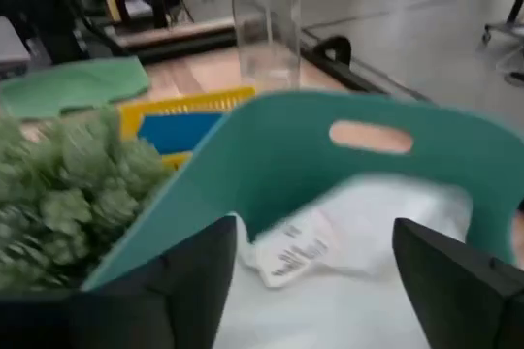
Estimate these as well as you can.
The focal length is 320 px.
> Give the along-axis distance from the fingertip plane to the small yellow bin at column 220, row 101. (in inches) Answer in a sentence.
The remaining forward travel before the fingers are even with the small yellow bin at column 220, row 101 is 10.8 inches.
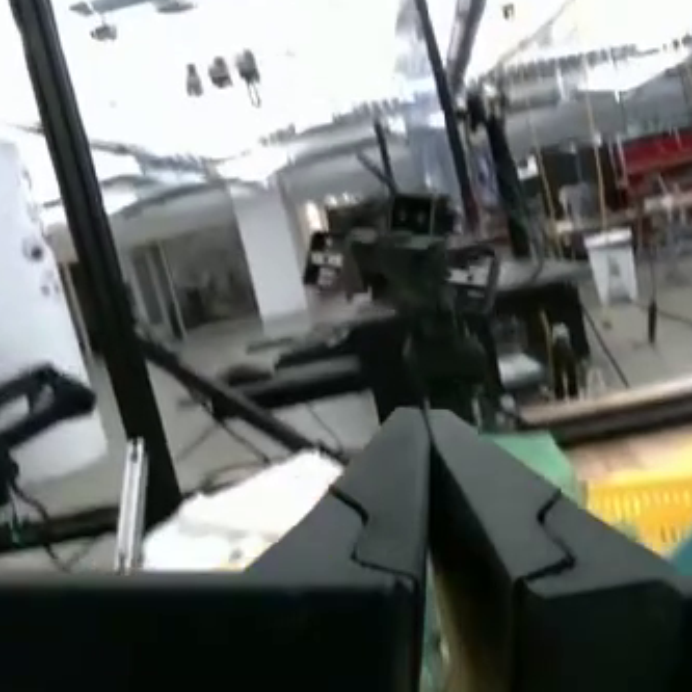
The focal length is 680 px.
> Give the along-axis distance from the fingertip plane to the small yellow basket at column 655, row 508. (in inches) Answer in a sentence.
The remaining forward travel before the fingers are even with the small yellow basket at column 655, row 508 is 12.6 inches.
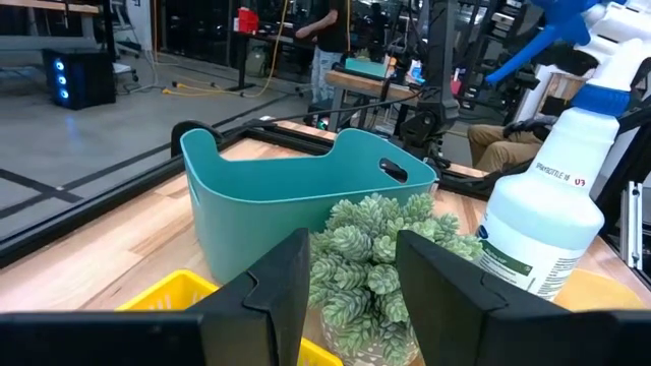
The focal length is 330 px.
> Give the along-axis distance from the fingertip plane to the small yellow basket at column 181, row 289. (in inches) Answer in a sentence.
The remaining forward travel before the fingers are even with the small yellow basket at column 181, row 289 is 5.0 inches.
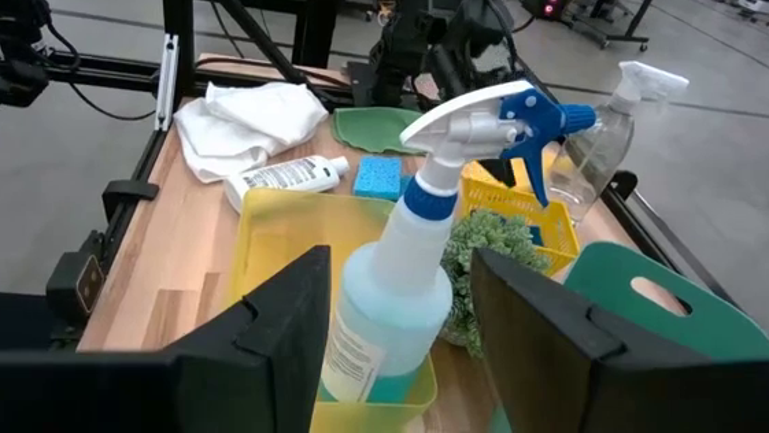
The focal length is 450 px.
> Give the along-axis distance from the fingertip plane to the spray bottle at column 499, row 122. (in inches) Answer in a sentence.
The remaining forward travel before the fingers are even with the spray bottle at column 499, row 122 is 6.0 inches.
